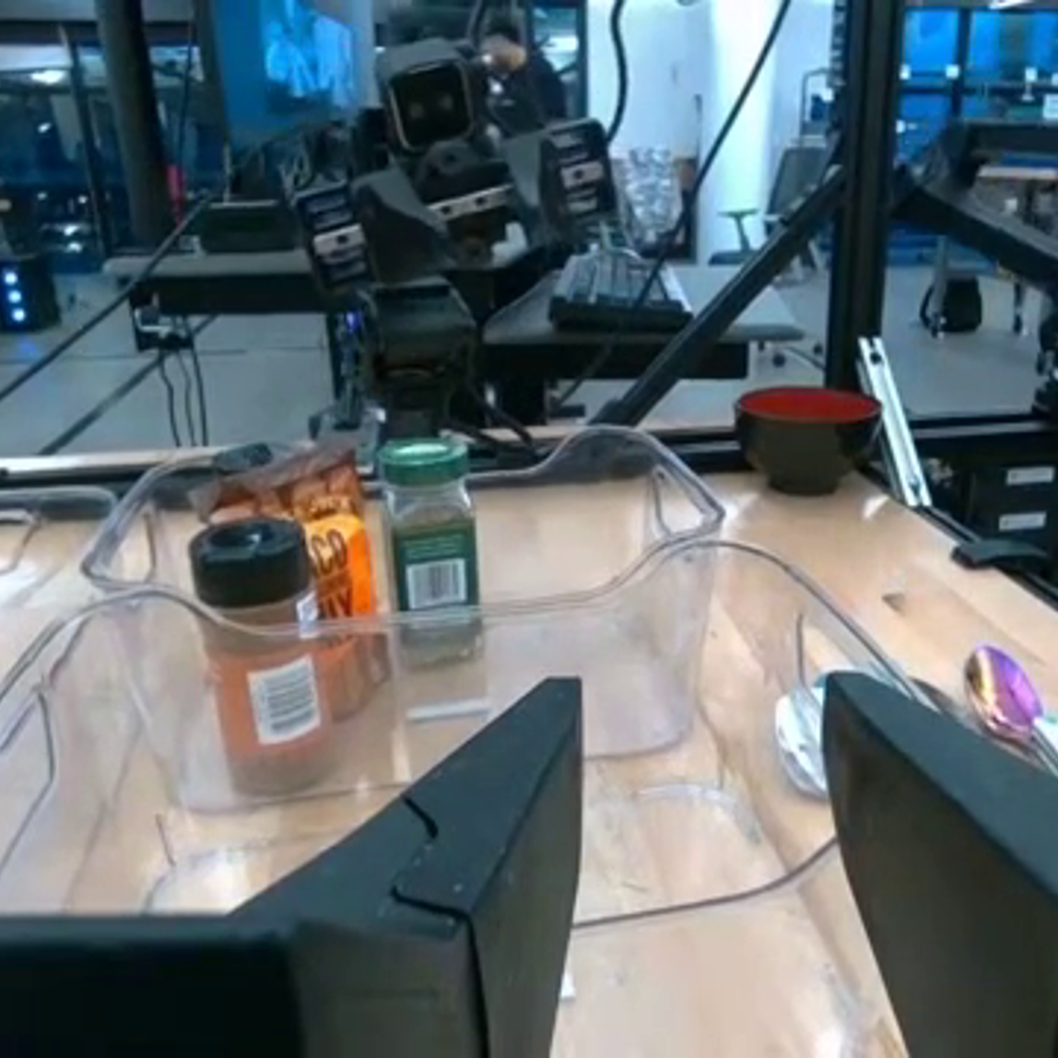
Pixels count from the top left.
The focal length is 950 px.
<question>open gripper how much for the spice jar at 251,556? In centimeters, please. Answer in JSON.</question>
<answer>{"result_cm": 3.9}</answer>
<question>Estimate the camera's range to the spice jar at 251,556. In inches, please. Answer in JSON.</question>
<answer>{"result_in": 14.3}</answer>
